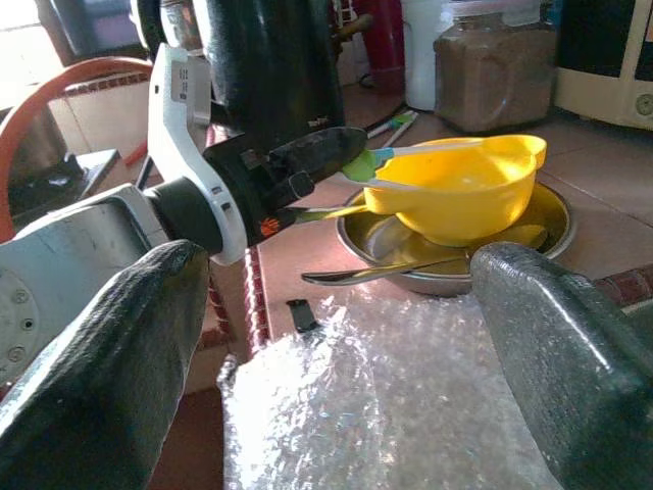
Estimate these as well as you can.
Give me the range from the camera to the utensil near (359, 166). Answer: I'd estimate 27.5 centimetres.
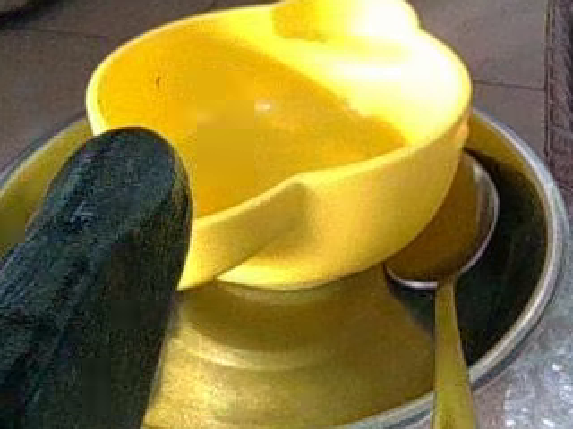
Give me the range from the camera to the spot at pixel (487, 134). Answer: I'd estimate 22.7 centimetres.
